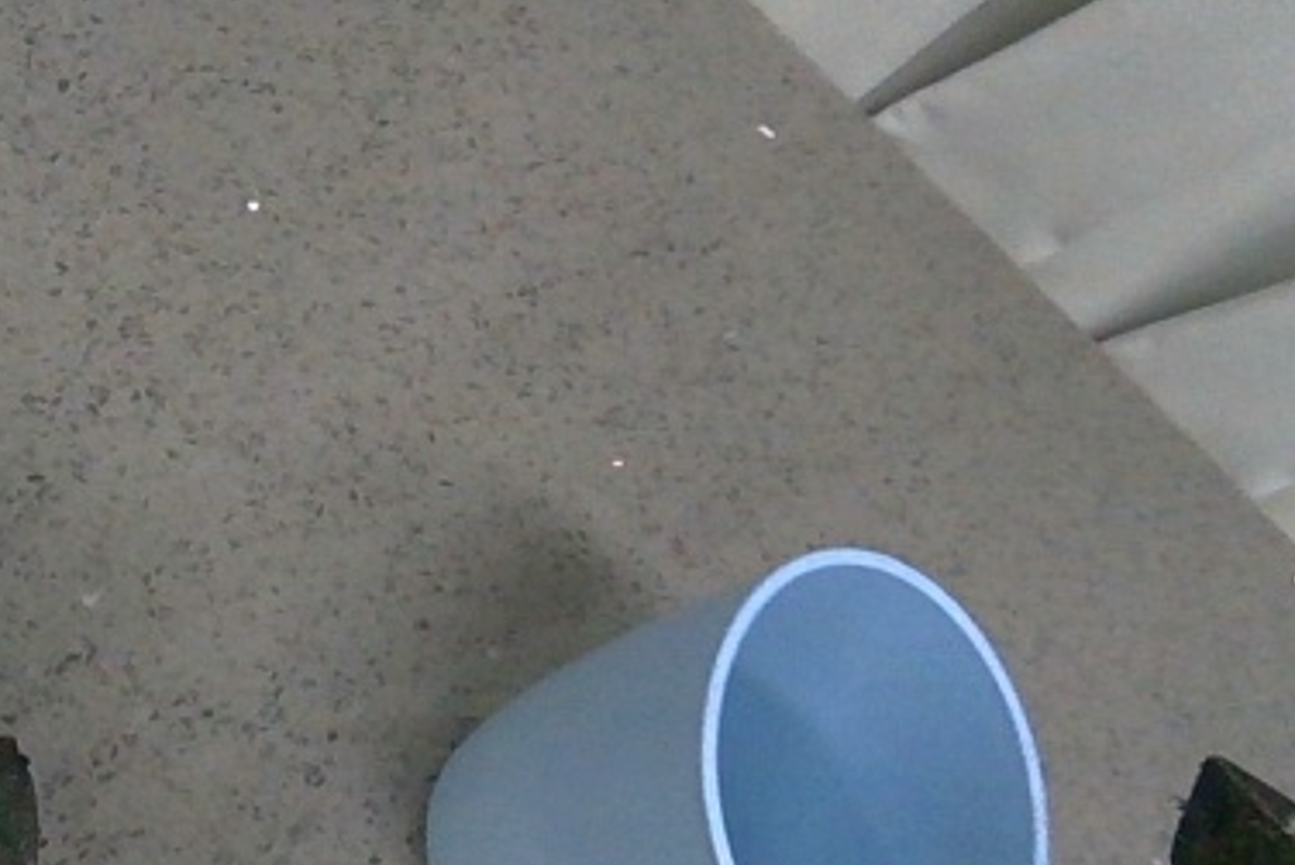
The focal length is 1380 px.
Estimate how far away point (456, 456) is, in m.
0.32
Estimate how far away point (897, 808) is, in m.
0.26
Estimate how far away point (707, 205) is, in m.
0.40
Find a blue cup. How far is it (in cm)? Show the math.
Pixel: (762, 818)
Edge pixels: (467, 741), (1043, 823)
Apparent size = sqrt((1043 - 467)^2 + (823 - 741)^2) = 582 px
True size: about 10.8 cm
Depth = focal length * true size / apparent size = 1380 * 10.8 / 582 = 25.6 cm
